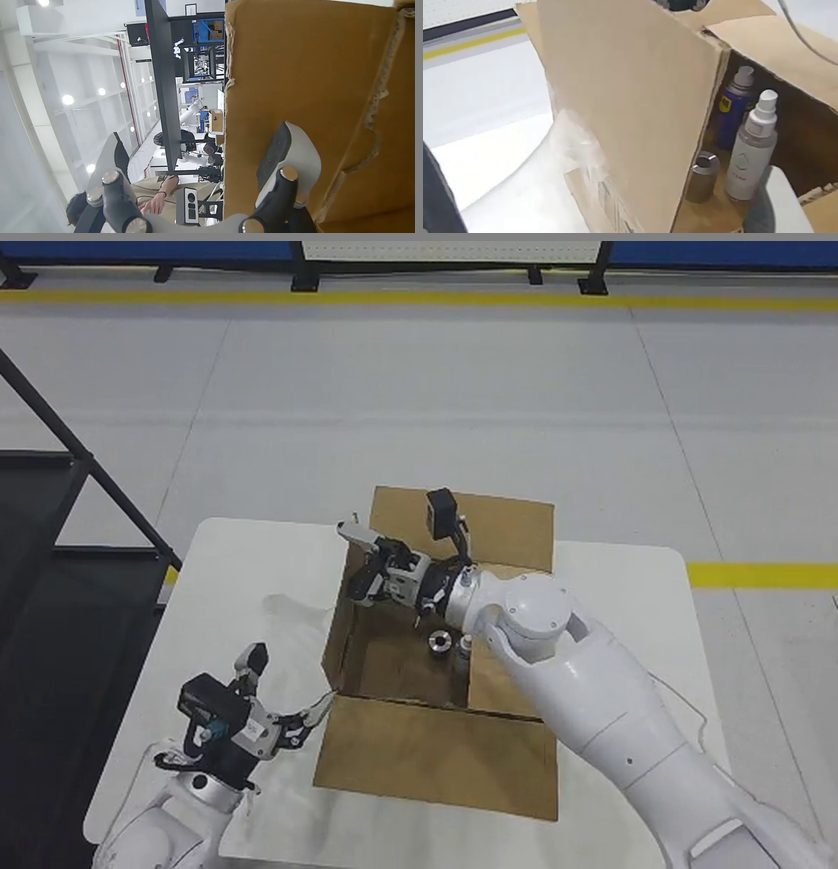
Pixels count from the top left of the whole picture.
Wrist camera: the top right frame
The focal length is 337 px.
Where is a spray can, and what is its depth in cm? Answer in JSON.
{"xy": [736, 98], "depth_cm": 40.3}
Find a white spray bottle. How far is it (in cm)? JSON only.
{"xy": [754, 147], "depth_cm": 34.0}
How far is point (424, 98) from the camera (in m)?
1.829
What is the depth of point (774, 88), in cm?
40.1
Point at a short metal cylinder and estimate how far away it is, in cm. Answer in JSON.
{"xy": [705, 177], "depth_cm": 37.2}
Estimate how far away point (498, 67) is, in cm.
201.4
